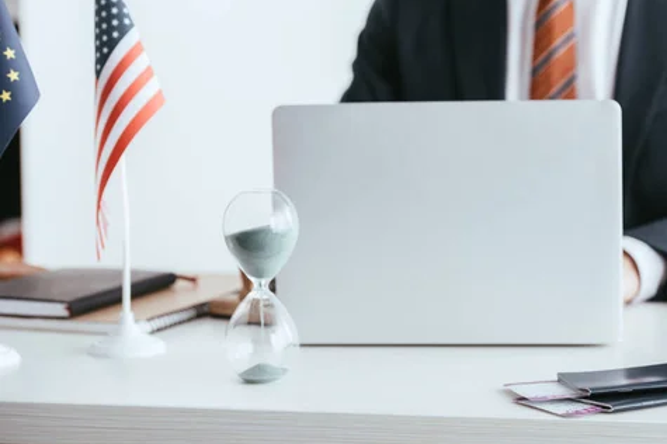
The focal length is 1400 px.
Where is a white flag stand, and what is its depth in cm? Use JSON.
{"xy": [127, 325], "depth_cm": 141.5}
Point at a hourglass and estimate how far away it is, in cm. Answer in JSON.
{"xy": [261, 264], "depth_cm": 125.6}
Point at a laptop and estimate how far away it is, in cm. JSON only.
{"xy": [452, 222], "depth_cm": 136.1}
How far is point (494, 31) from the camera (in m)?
2.060
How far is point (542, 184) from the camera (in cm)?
135.6
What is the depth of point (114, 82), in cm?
141.9
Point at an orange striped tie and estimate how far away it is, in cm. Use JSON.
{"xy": [555, 27], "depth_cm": 193.6}
